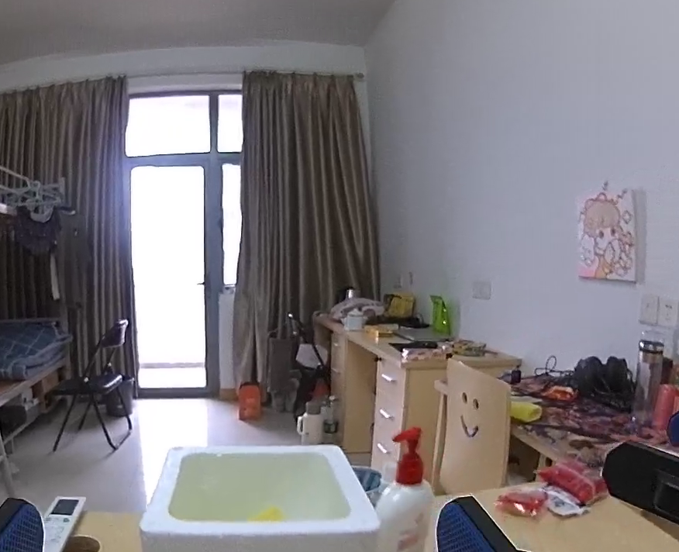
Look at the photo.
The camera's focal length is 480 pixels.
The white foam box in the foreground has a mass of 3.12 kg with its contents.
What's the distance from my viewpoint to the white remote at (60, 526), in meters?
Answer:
0.5 m
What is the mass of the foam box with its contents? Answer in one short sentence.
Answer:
The foam box with its contents has a mass of 3.12 kg.
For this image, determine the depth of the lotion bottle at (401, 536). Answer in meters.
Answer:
0.4 m
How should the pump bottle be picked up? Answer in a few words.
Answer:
Grip its body, not the pump.
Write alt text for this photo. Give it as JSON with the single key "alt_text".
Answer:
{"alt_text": "A lived-in room with long brown curtains, a bright glass door, cluttered wooden desks and a folding chair."}
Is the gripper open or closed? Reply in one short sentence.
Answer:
The gripper is open, with its two blue and black fingertips well apart.
